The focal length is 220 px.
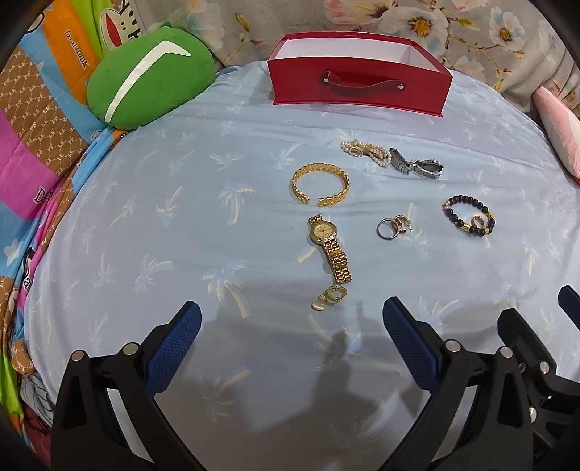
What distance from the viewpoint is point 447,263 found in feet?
0.536

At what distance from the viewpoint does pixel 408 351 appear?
0.252 ft

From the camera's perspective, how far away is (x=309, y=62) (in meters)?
0.279

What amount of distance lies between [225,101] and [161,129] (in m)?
0.147

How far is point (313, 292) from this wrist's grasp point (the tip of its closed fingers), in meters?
0.042

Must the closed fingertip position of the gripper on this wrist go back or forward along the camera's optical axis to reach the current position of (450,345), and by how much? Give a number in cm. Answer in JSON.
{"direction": "back", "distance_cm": 6.9}

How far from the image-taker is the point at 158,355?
6.4 centimetres

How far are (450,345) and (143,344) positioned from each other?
120 mm

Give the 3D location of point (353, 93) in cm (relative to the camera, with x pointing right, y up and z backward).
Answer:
(10.3, 22.9, -29.8)

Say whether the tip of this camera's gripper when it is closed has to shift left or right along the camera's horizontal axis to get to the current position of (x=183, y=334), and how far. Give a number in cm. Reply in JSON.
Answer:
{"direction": "left", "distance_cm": 4.8}

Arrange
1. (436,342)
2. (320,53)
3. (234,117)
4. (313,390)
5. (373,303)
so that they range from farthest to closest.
(320,53), (234,117), (373,303), (313,390), (436,342)

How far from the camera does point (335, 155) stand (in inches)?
9.91

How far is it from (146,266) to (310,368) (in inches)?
7.21

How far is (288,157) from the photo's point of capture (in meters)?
0.259

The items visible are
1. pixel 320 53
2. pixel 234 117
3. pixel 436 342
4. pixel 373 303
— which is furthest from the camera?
pixel 320 53

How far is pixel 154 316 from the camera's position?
16.6 cm

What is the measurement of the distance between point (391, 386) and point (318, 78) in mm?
415

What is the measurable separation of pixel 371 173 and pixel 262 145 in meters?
0.145

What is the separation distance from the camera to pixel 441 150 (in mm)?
246

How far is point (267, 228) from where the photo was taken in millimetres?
204

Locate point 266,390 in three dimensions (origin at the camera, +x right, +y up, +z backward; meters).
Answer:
(-0.016, -0.110, -0.130)

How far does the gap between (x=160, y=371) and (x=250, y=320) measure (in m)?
0.101

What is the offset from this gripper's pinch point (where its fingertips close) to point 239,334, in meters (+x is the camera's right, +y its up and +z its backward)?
(-0.038, -0.041, -0.023)

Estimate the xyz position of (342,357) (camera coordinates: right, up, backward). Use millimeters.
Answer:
(37, -86, -137)

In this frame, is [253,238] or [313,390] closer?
[313,390]

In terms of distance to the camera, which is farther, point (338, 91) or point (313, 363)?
point (338, 91)

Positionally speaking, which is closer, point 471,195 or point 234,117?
point 471,195
